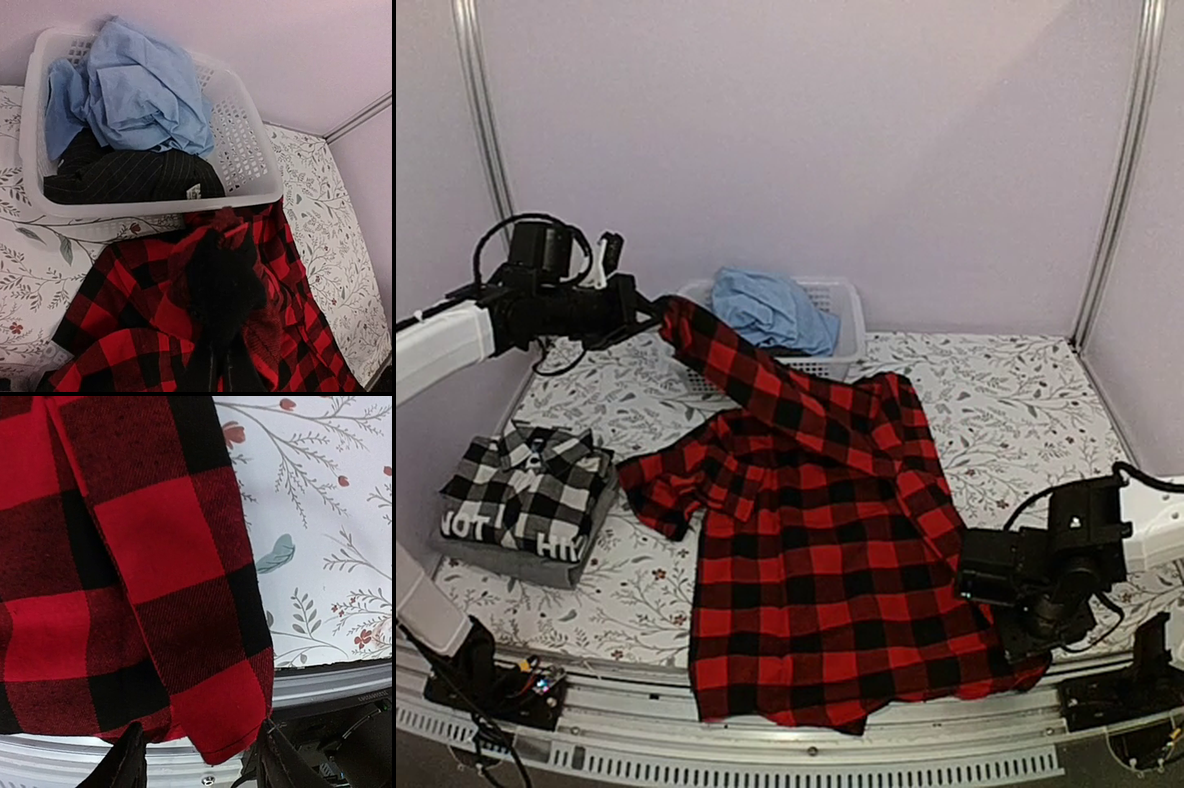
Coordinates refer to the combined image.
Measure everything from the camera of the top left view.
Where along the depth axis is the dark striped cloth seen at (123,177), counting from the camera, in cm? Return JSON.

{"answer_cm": 30.5}

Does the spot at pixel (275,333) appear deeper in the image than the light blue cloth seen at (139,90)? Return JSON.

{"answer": false}

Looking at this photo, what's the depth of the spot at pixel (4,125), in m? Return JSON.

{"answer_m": 0.315}

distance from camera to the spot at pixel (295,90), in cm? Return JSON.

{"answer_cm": 57.9}

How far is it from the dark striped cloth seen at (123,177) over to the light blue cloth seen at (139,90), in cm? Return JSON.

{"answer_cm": 10.2}

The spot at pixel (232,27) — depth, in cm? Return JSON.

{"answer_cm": 37.8}

